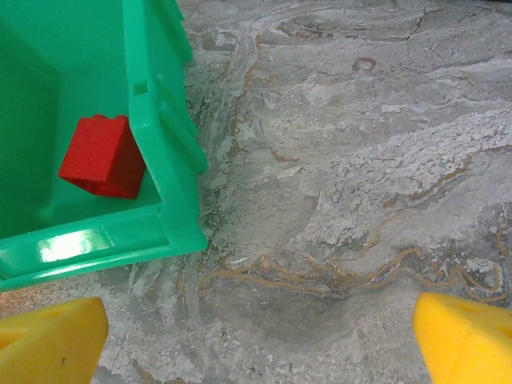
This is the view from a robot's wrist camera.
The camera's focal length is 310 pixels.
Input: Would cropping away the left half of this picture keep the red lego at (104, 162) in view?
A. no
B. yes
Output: A. no
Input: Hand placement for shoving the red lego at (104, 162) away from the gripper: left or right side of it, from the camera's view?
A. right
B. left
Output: A. right
